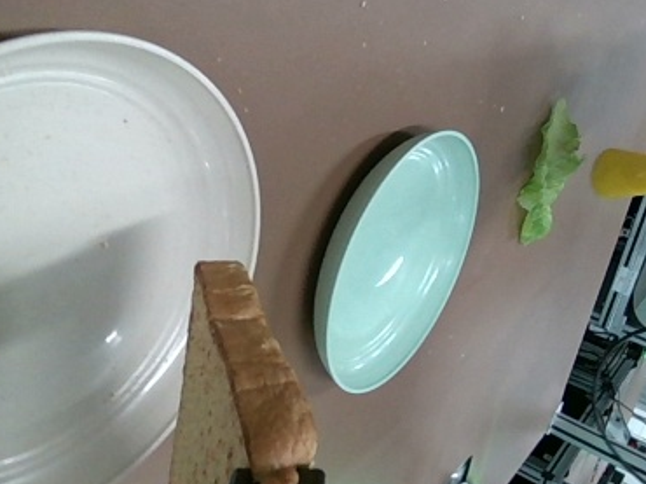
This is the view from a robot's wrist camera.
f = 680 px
* **nearer item, the slice seen at column 229, row 392 vs pixel column 458, row 357:** the slice seen at column 229, row 392
* **pixel column 20, row 364 z distance from camera:** 26.4 cm
* **camera-to-pixel column 622, row 116 distance:** 105.3 cm
* **pixel column 34, row 479 distance from viewpoint:** 28.4 cm
* **pixel column 510, row 30 range from camera:** 57.0 cm
